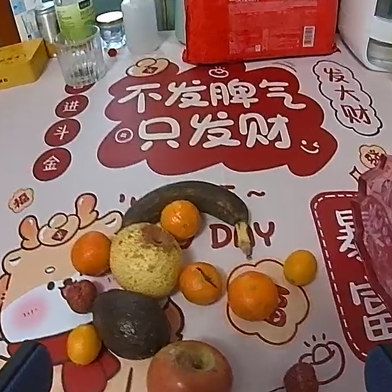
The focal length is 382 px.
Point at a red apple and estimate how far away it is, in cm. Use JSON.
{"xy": [188, 380], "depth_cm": 26.6}
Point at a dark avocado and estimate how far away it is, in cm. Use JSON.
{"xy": [129, 324], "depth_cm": 30.4}
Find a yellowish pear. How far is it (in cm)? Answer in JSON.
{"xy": [145, 258], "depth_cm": 32.4}
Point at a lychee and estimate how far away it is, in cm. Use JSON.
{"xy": [300, 380], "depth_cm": 28.7}
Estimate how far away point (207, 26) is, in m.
0.551
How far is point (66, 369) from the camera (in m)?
0.322
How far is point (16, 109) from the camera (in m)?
0.568
